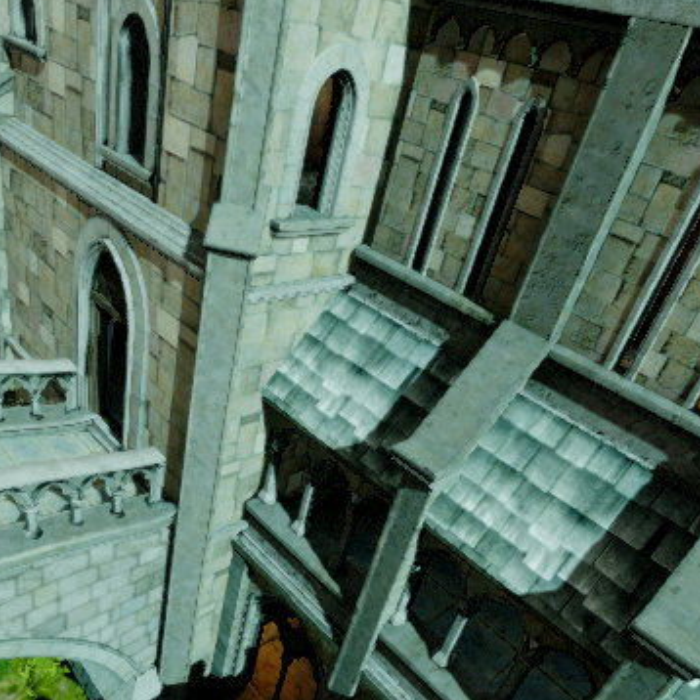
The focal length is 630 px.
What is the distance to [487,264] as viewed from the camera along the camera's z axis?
8652mm

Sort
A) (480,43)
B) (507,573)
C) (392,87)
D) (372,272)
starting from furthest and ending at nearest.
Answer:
(372,272)
(392,87)
(480,43)
(507,573)

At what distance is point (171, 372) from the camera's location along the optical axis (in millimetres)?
9574

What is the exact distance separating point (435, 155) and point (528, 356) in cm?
309

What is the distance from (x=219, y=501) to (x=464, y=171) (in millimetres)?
6539

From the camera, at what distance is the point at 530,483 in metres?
7.86

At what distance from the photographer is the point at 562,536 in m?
7.45

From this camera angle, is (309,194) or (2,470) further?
(309,194)

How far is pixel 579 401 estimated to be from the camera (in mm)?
8054

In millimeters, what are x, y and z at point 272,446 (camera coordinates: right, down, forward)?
(-1353, 1701, 10585)

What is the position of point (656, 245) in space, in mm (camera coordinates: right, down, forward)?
(3315, -1090, 7284)

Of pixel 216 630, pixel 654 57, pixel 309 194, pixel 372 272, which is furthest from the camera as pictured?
pixel 309 194

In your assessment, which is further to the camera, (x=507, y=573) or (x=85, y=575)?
(x=85, y=575)

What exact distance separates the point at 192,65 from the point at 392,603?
785 cm

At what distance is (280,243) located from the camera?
8.93 meters

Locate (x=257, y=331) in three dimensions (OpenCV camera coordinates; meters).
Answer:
(-1.42, -0.24, 9.38)

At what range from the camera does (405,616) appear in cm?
937

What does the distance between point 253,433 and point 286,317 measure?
2128mm

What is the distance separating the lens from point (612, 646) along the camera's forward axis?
675cm

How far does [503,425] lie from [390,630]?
3663 millimetres

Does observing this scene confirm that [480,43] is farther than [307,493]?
No

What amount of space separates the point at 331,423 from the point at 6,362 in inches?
233

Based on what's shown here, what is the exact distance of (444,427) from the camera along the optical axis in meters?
7.95
